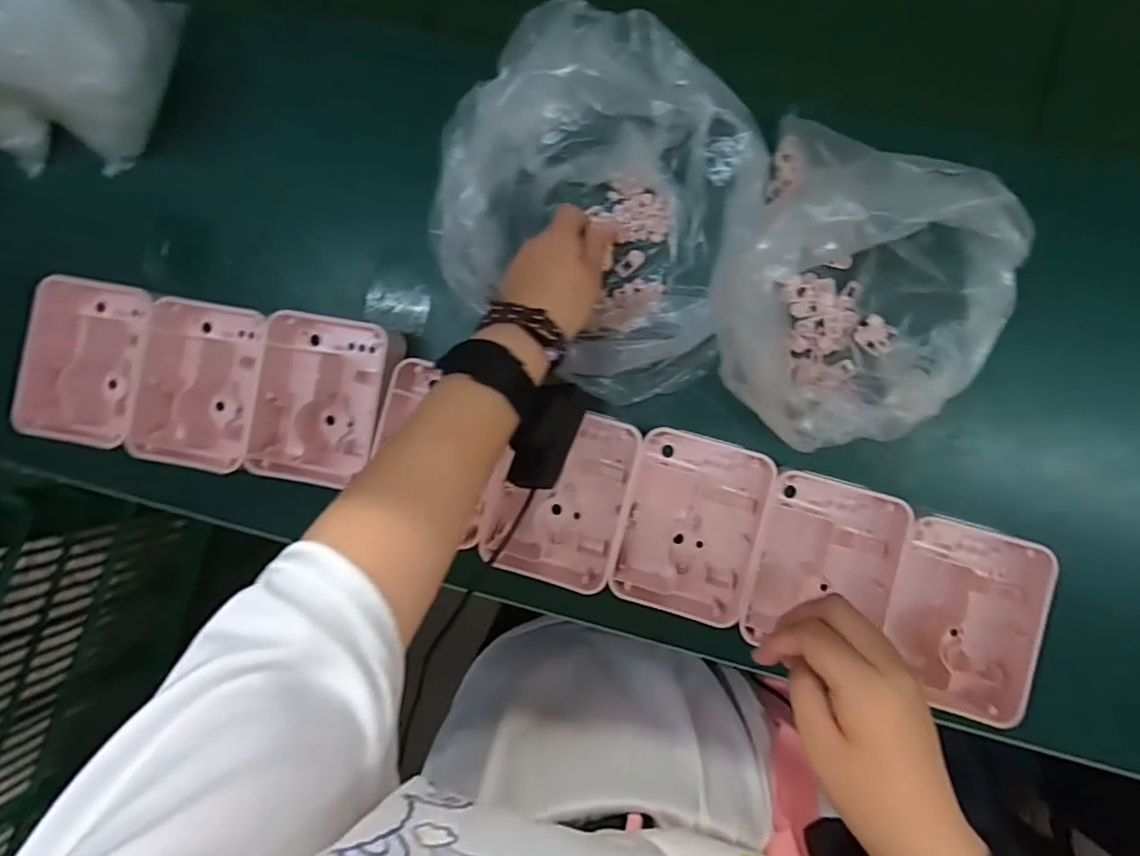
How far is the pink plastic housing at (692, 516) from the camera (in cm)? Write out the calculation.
Edge pixels: (713, 439), (671, 613)
Actual size ~ 13.5 cm
Size in pixels = sqrt((713 - 671)**2 + (613 - 439)**2) = 179 px
Focal length ~ 590 px
Distance from the camera = focal length * actual size / size in pixels = 590 * 13.5 / 179 = 44.5 cm
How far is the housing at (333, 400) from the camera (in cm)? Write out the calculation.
Edge pixels: (339, 318), (310, 484)
Actual size ~ 13.7 cm
Size in pixels = sqrt((339 - 310)**2 + (484 - 318)**2) = 169 px
Distance from the camera = focal length * actual size / size in pixels = 590 * 13.7 / 169 = 47.8 cm
